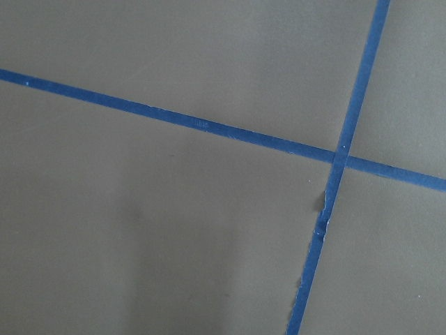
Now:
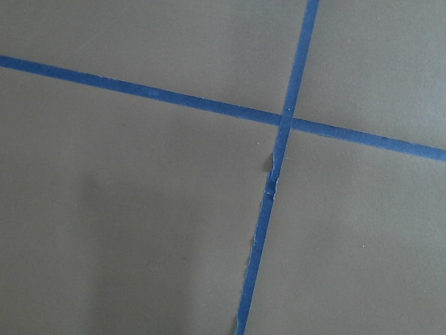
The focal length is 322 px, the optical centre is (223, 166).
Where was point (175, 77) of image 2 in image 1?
[226, 109]
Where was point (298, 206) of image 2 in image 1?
[350, 249]
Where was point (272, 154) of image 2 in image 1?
[324, 193]
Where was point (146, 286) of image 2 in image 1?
[187, 321]
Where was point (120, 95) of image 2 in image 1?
[169, 125]
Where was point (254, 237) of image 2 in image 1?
[300, 279]
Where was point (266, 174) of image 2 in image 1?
[316, 213]
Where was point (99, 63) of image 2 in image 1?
[149, 92]
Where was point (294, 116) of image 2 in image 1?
[349, 153]
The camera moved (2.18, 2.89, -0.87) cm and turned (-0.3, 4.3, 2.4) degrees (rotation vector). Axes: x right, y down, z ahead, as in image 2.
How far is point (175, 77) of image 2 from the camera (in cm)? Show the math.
Match in image 1: (226, 109)
Lens distortion: small
Corrected for the turn = (226, 109) rotated by (0.3, -4.3, -2.4) degrees = (199, 108)
Parallax in y = 108 - 77 = 31 px
Pixels from centre = 108 - 166 = -58 px
Depth = (focal length · move down - pixels from centre · move ahead) / parallax = (322 · 2.89 - (-58) · (-0.87)) / 31 = (930.58 - 50.46) / 31 = 880.12 / 31 = 28.4 cm
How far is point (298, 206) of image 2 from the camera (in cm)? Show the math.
Match in image 1: (350, 249)
Lens distortion: small
Corrected for the turn = (350, 249) rotated by (0.3, -4.3, -2.4) degrees = (326, 240)
Parallax in y = 240 - 206 = 34 px
Pixels from centre = 240 - 166 = 74 px
Depth = (focal length · move down - pixels from centre · move ahead) / parallax = (322 · 2.89 - 74 · (-0.87)) / 34 = (930.58 - (-64.38)) / 34 = 994.96 / 34 = 29.3 cm
